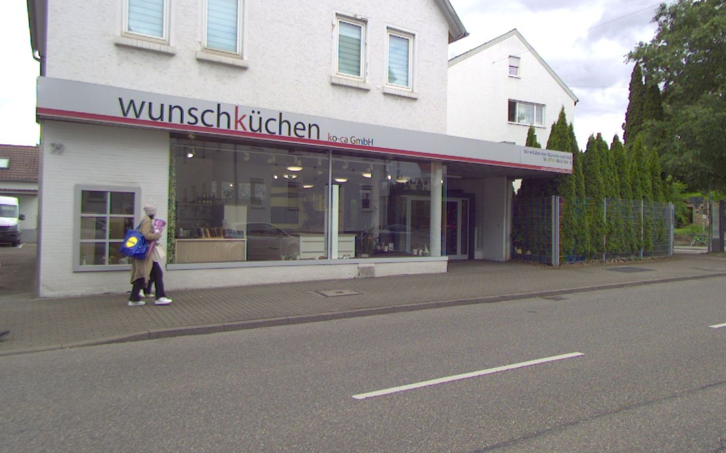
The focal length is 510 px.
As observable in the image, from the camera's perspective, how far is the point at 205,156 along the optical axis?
13898 millimetres

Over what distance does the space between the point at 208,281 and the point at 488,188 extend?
11.2 m

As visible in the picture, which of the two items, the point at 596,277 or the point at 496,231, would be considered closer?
the point at 596,277

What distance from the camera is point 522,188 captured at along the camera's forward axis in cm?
1714

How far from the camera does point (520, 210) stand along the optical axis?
685 inches

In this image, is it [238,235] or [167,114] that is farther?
[238,235]

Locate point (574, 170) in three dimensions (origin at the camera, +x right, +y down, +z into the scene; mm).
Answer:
(6958, -1760, 16669)

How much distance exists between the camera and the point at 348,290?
10023 mm

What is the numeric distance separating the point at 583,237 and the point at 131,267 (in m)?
13.9

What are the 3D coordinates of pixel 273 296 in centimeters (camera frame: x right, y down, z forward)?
(-161, 122, 921)

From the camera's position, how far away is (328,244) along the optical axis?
467 inches

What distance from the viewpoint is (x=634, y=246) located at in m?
18.6

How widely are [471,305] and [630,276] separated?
609cm

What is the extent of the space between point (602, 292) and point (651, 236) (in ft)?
33.4

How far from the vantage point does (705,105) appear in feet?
65.5

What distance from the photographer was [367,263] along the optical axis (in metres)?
12.3

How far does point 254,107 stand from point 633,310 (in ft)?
25.7

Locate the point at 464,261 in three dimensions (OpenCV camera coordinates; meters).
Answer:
(3.11, 1.03, 15.56)

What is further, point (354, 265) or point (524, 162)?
point (524, 162)

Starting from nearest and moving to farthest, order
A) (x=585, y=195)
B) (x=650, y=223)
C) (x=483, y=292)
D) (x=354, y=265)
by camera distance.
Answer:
(x=483, y=292) < (x=354, y=265) < (x=585, y=195) < (x=650, y=223)

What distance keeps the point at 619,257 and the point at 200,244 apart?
1439 centimetres

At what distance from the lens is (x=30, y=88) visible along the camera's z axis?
322 inches

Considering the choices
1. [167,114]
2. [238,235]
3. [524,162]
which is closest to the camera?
[167,114]
